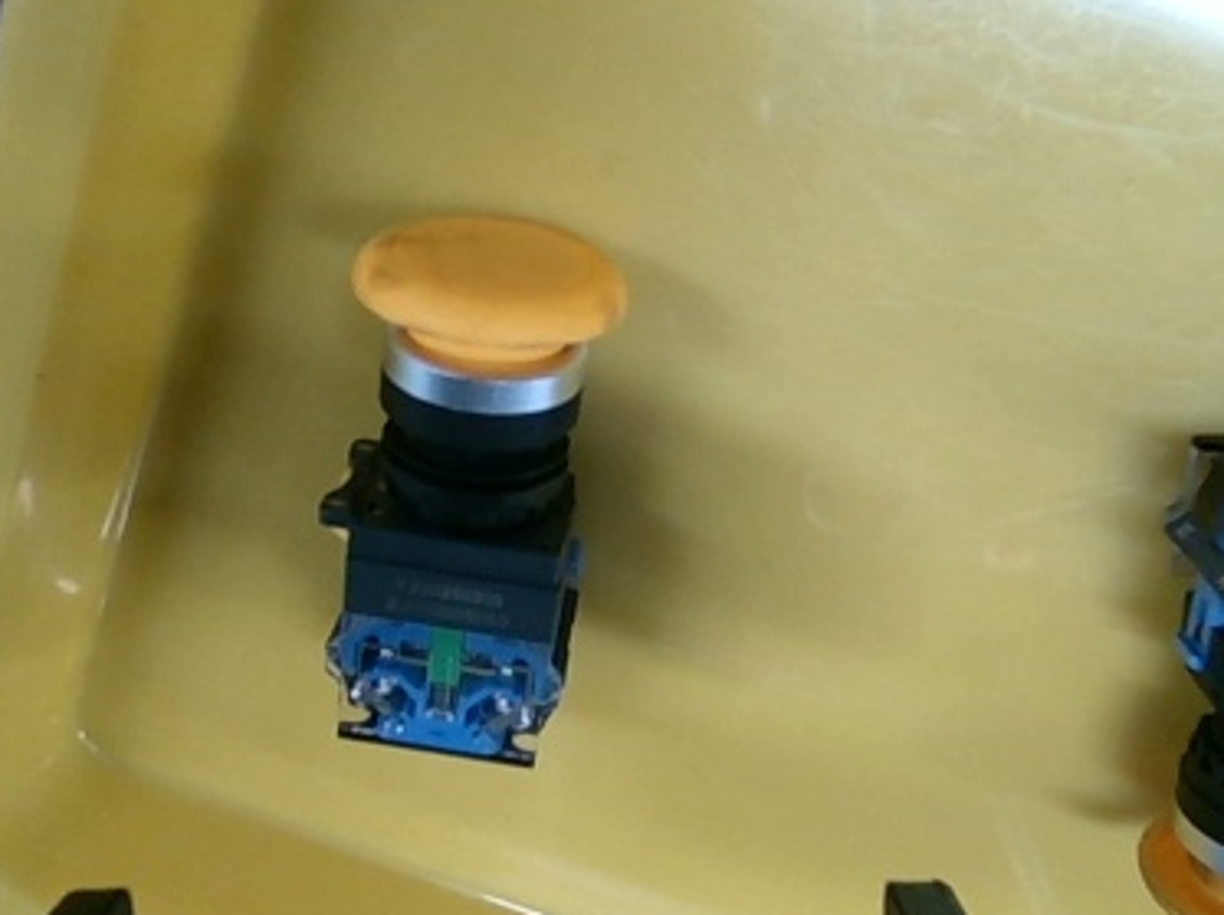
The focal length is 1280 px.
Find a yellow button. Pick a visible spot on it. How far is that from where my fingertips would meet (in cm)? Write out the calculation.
Where the fingertips would meet: at (511, 907), depth ≈ 16.4 cm
Yellow button: at (497, 293), depth ≈ 17.4 cm
Forward = object depth − fingertip depth = 17.4 − 16.4 = 1.0 cm
Right of the fingertips ≈ -0.2 cm
Down from the fingertips ≈ -8.0 cm
Distance = √(forward² + right² + down²) = √(1.0² + (-0.2)² + (-8.0)²) = 8.1 cm
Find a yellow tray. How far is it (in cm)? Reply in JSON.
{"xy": [1058, 63], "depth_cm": 18.3}
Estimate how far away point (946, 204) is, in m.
0.191
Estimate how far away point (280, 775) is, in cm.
23.1
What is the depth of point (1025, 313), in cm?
19.7
